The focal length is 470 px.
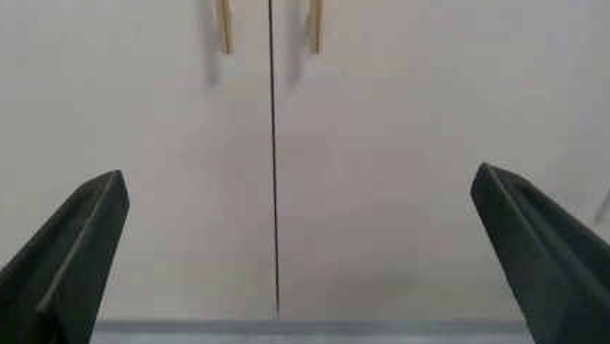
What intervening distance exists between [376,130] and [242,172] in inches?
6.40

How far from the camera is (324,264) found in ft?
2.205

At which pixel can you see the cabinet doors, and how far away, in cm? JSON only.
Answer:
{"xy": [98, 111], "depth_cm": 49.9}

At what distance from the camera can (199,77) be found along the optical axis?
0.480 metres

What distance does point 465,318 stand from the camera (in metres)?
0.763

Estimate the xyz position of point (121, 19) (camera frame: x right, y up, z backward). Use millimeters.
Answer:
(-173, 144, -439)

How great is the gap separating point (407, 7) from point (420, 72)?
69 mm

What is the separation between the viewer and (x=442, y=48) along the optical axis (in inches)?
18.66

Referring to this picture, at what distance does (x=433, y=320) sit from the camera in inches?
30.16

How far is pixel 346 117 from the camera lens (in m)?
0.520

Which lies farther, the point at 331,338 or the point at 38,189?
the point at 331,338

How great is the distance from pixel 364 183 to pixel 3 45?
0.415 metres

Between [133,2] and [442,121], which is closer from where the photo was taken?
[133,2]

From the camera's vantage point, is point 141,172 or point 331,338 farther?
point 331,338

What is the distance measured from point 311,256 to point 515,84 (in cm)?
33.4

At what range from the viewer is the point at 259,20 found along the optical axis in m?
0.448

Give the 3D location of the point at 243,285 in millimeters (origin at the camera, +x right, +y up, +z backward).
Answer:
(-93, -172, -697)

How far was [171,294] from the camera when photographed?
703 millimetres
